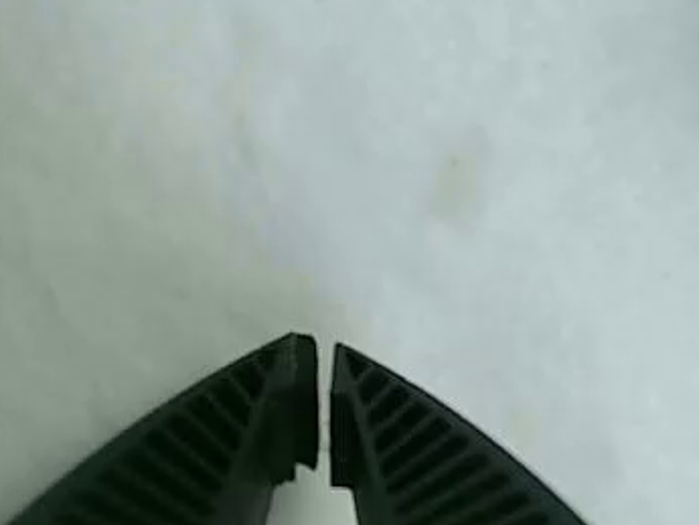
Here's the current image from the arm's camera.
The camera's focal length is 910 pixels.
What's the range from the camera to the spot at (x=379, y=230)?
14.1 centimeters.

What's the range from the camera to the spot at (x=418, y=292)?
14.0 centimeters.

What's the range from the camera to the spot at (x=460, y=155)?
14.2 centimeters.

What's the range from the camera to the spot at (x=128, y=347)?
14.1 centimeters.

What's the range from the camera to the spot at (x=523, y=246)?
14.0 centimeters.

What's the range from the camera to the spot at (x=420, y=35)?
14.4 centimeters.

